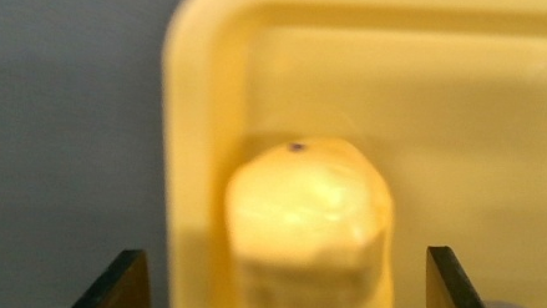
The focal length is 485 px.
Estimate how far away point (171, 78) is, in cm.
16.5
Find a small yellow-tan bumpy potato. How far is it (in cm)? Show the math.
Location: (310, 248)
Edges: (230, 256), (390, 256)
Size in pixels = 390 - 230 = 160 px
Physical size ≈ 5.6 cm
Distance from the camera = focal length · physical size / size in pixels = 485 · 5.6 / 160 = 17.0 cm
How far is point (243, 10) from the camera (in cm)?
16.6
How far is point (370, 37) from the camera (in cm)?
18.3
